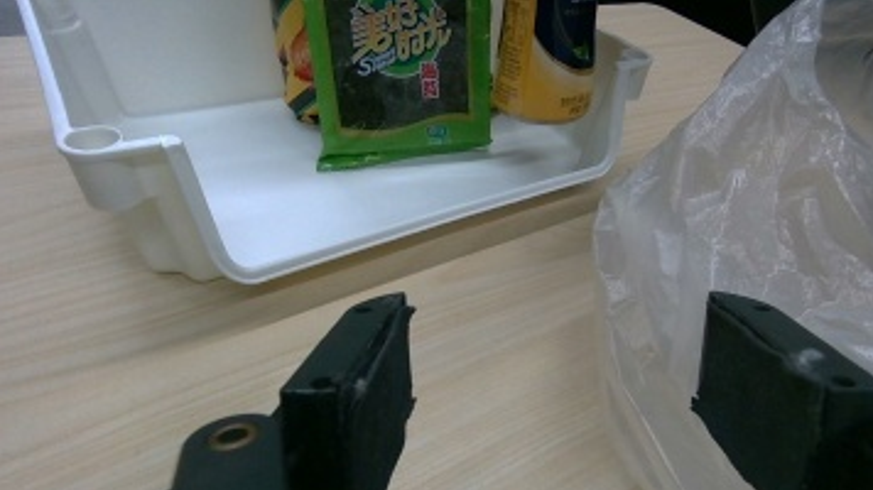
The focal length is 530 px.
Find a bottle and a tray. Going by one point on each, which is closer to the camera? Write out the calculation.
Bottle: at (548, 57), depth ≈ 28.4 cm
Tray: at (153, 170), depth ≈ 19.0 cm
Comparison: 19.0 < 28.4
Answer: tray
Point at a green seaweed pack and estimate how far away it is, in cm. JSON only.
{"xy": [403, 72], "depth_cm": 30.8}
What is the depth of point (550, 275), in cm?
28.7
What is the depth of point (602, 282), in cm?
19.9
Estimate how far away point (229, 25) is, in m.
0.334
